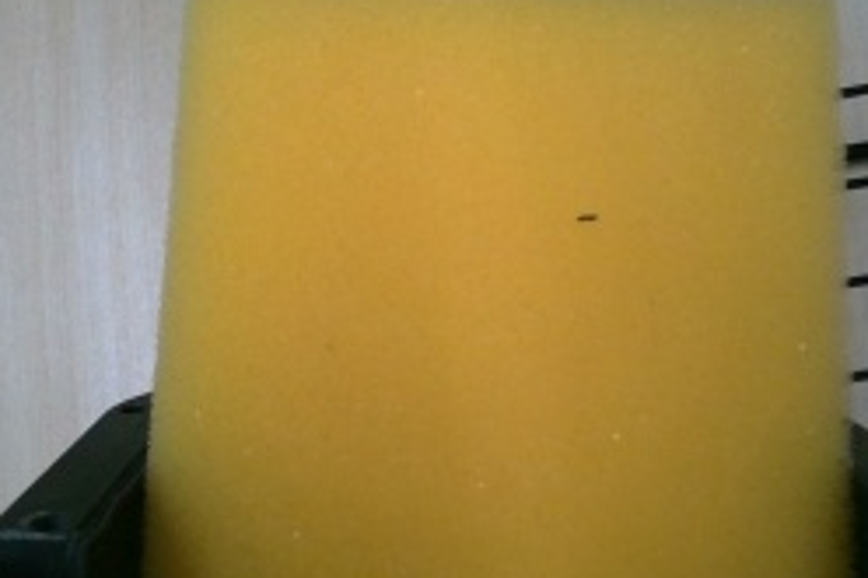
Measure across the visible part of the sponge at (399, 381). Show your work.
Real size ≈ 6.6 cm
Endpoints: (155, 381), (845, 381)
Size in the image = 845 - 155 = 690 px
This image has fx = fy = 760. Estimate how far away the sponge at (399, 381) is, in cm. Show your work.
Distance from the camera = focal length · real size / size in the image = 760 · 6.6 / 690 = 7.3 cm
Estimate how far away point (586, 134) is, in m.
0.07
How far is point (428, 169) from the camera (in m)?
0.07
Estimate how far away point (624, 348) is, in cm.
7.0
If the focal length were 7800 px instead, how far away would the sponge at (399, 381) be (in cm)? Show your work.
Distance from the camera = focal length · real size / size in the image = 7800 · 6.6 / 690 = 74.6 cm
